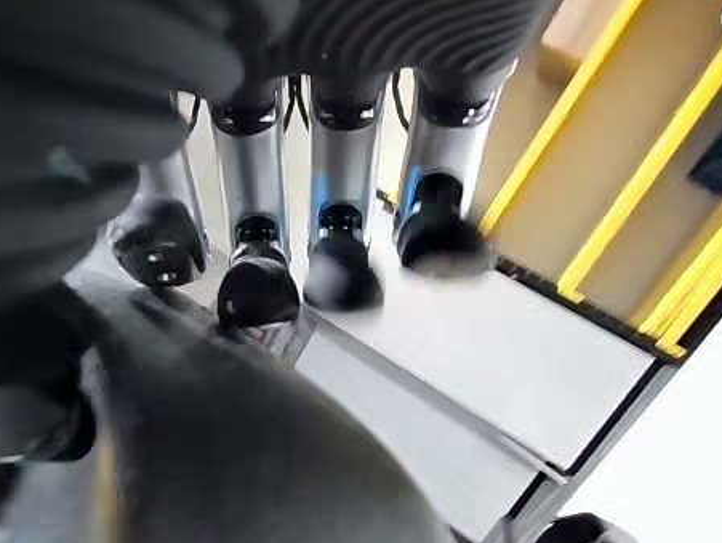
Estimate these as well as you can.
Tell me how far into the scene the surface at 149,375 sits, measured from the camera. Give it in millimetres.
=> 66
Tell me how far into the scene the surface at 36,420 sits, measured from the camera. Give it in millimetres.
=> 61
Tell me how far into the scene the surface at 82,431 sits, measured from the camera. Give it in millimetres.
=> 64
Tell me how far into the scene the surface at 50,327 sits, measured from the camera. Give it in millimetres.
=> 61
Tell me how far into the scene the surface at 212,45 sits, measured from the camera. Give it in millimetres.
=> 50
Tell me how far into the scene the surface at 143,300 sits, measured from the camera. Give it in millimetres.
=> 80
